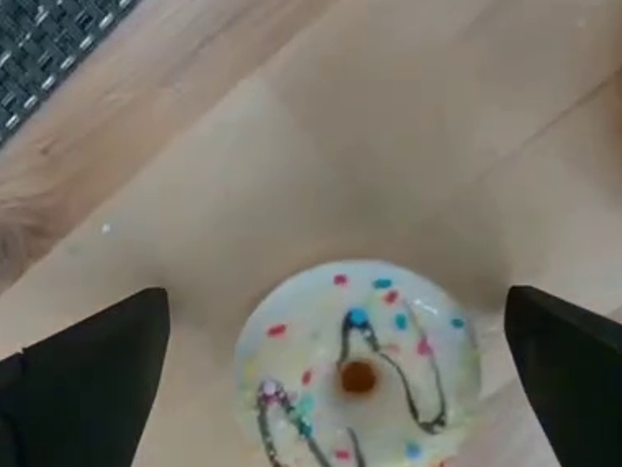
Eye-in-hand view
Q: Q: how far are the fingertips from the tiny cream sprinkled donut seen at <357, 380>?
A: Close to 1.5 cm.
